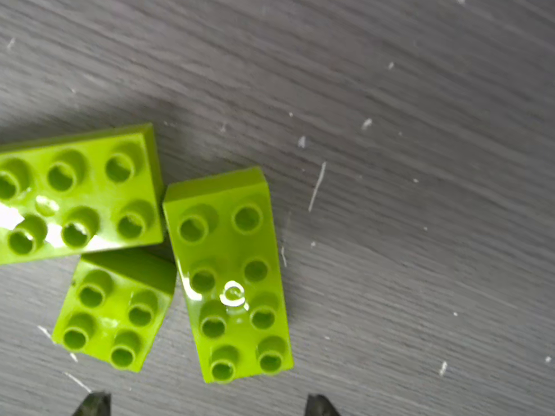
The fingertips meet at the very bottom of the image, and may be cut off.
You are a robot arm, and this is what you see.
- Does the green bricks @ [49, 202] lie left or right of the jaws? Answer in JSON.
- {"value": "left"}
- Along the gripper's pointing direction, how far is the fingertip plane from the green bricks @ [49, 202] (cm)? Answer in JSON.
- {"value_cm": 3.4}
